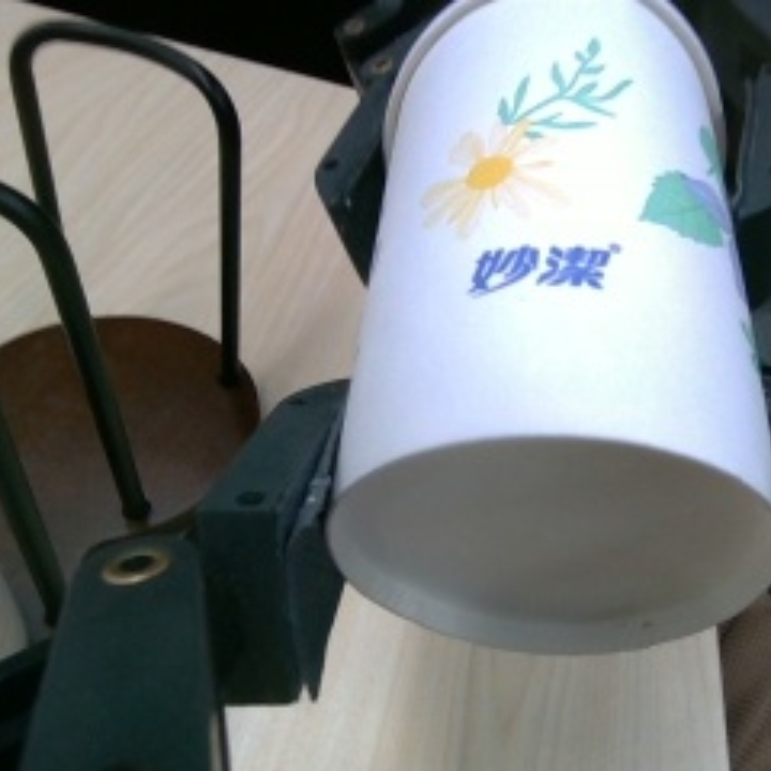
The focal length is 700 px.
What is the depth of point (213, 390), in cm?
26.4
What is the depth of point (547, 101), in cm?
8.0
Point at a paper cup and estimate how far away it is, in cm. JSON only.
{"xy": [557, 522], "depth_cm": 6.7}
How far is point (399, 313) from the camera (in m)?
0.071
